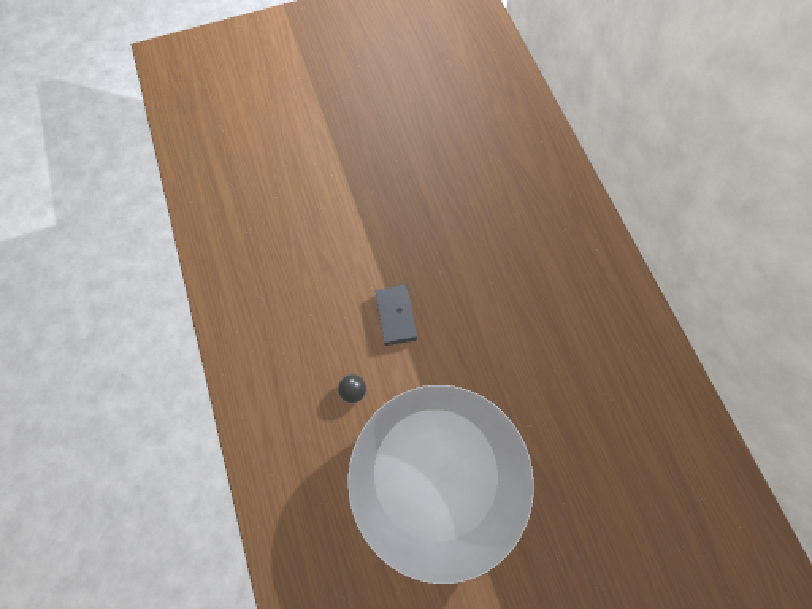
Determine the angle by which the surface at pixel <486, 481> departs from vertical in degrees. 90°
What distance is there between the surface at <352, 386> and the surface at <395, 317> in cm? 11.7 cm
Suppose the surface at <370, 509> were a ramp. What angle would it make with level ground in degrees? 71°
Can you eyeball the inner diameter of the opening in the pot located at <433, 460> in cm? 21.5 cm
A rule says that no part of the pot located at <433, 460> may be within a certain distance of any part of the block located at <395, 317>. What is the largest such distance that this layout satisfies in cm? 8.8 cm
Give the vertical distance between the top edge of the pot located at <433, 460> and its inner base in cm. 9.1 cm
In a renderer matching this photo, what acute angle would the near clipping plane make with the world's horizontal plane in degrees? 17°
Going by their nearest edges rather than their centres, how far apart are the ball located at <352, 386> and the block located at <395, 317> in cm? 5.9 cm
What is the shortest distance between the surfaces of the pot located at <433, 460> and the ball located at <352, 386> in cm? 4.4 cm
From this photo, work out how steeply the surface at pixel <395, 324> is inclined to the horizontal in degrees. 0°
